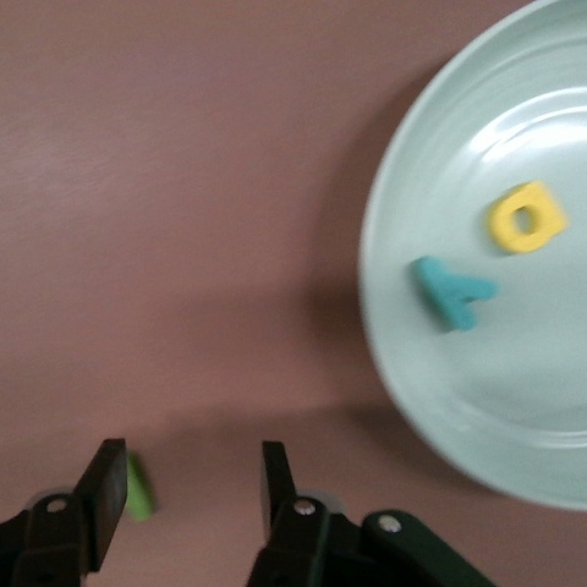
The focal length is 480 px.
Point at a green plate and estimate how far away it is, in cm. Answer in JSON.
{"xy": [510, 396], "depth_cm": 20.3}
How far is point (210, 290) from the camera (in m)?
0.203
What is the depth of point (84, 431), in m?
0.212
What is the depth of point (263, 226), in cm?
19.9
